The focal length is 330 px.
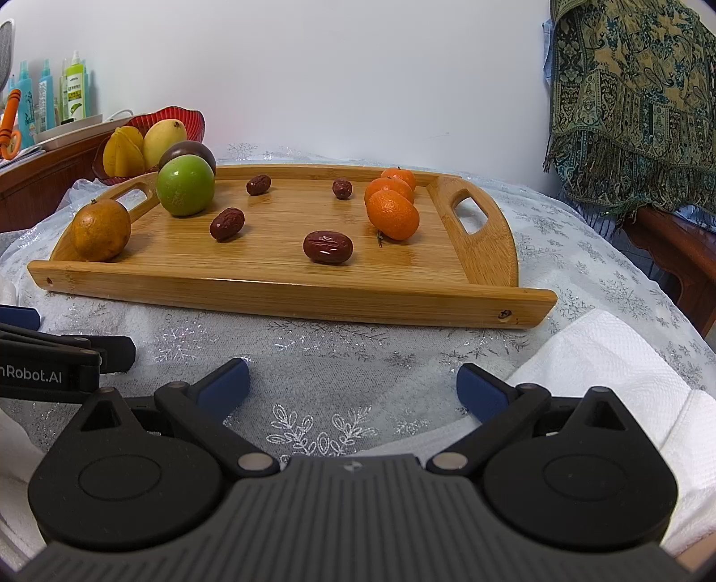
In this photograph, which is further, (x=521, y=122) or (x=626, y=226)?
(x=521, y=122)

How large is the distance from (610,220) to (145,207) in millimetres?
785

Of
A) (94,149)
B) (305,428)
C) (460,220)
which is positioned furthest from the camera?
(94,149)

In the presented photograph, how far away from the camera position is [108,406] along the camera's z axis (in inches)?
2.66

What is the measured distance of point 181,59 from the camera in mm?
561

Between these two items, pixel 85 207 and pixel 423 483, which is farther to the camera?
pixel 85 207

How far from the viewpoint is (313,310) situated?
18.0 cm

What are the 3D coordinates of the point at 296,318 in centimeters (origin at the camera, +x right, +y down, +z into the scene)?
(-3.3, 1.9, 18.9)

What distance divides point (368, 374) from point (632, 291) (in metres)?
0.284

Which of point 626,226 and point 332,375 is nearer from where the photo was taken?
point 332,375

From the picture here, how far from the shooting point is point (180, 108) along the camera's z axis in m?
0.528

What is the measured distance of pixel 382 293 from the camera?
169 mm

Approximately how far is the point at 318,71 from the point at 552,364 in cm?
68.1

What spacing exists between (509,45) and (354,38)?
13.11 inches

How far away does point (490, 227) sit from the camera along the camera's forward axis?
228mm

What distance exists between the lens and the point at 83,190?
38.9 centimetres

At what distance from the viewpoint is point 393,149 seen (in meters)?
0.674

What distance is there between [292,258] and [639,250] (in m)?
0.664

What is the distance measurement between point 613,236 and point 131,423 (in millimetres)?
766

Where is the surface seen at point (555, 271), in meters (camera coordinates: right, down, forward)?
(0.172, -0.012, 0.249)

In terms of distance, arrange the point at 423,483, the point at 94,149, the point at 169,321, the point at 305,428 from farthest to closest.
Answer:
the point at 94,149, the point at 169,321, the point at 305,428, the point at 423,483

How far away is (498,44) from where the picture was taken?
1.705 ft

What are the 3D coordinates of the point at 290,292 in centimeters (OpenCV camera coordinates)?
(-3.4, 0.3, 17.2)
